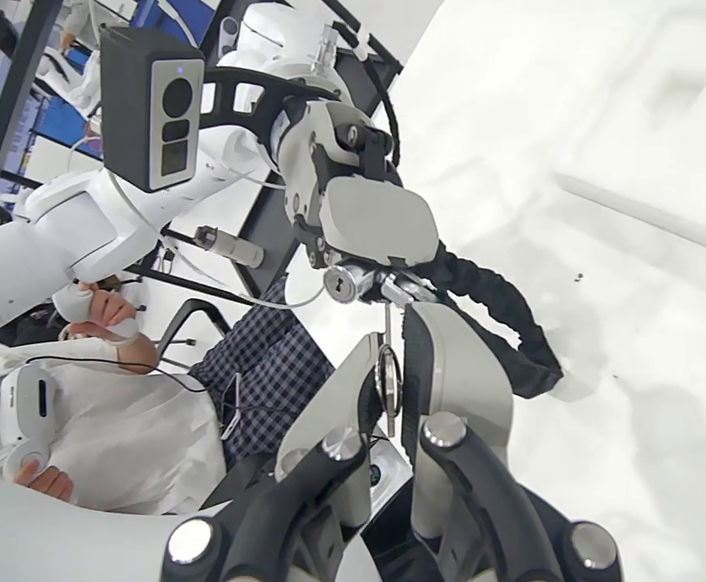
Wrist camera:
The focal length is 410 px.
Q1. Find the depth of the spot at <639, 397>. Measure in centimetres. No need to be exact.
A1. The spot at <639, 397> is at a depth of 31 cm.

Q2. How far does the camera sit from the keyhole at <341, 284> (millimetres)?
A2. The keyhole at <341, 284> has a depth from the camera of 187 mm.

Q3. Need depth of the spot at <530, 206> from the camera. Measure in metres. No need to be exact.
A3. The depth of the spot at <530, 206> is 0.45 m.

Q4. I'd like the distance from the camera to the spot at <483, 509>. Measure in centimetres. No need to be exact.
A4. The depth of the spot at <483, 509> is 6 cm.

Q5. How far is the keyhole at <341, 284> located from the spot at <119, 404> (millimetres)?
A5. In the real scene, the keyhole at <341, 284> and the spot at <119, 404> are separated by 821 mm, point to point.

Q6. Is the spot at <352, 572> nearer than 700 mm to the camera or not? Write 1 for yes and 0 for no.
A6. 1

